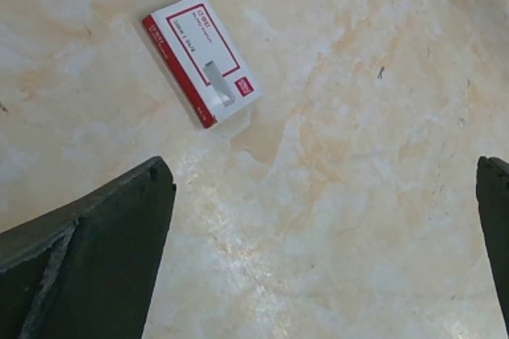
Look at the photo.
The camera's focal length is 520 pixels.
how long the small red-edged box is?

Best guess, 67 mm.

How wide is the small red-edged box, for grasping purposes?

About 38 mm.

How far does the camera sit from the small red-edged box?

The camera is 283 mm from the small red-edged box.

